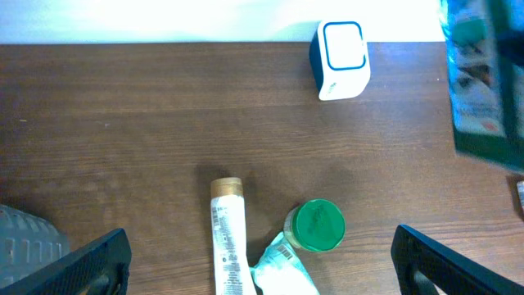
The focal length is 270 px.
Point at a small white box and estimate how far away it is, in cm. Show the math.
Location: (339, 58)
Edge pixels: (335, 21), (343, 97)
Apparent span = sqrt((343 - 335)**2 + (97 - 21)**2) = 76 px
Real span ~ 13.5 cm
Depth = focal length * real span / apparent span = 270 * 13.5 / 76 = 48.0 cm
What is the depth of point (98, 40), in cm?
48.8
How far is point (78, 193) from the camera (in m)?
0.396
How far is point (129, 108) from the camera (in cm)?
45.4
